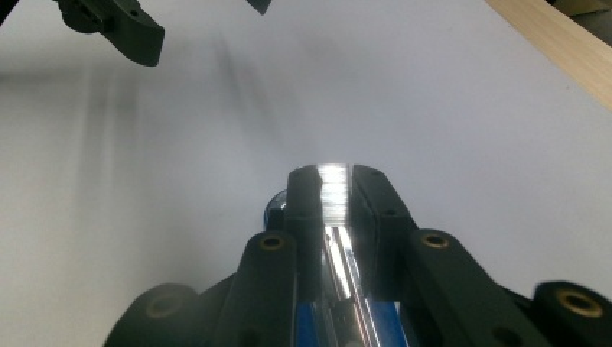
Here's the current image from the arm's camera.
Q1. The spot at (498, 224) to the spot at (285, 239), how far, in inches?
A1. 6.4in.

Q2. How far away from the viewer does the spot at (498, 224) sit, in inches?
A2. 7.1in.

Q3. Which is more close to camera, the spot at (218, 22) or the spot at (285, 239)?
A3. The spot at (285, 239).

Q4. Does the spot at (276, 259) appear deeper in the image than the spot at (293, 93)? Yes or no?
A4. No.

Q5. Estimate the distance from the camera to the spot at (400, 213). Give it in inches.
A5. 2.9in.

Q6. Find out if the spot at (20, 242) is farther than 10in from the camera
Yes or no?
A6. No.

Q7. In the actual world, the spot at (20, 242) is how far from the spot at (293, 93), in inches?
A7. 8.0in.

